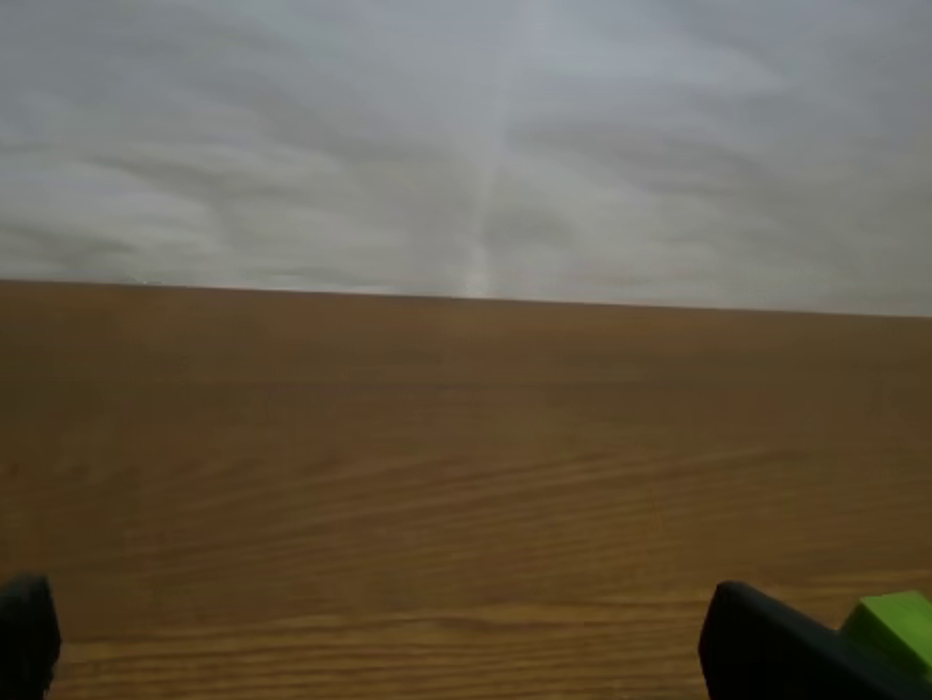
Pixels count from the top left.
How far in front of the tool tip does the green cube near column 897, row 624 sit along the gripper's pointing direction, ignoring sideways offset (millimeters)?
96 mm.
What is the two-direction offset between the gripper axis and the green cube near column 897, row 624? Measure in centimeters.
Right 16.4 cm and down 9.3 cm.
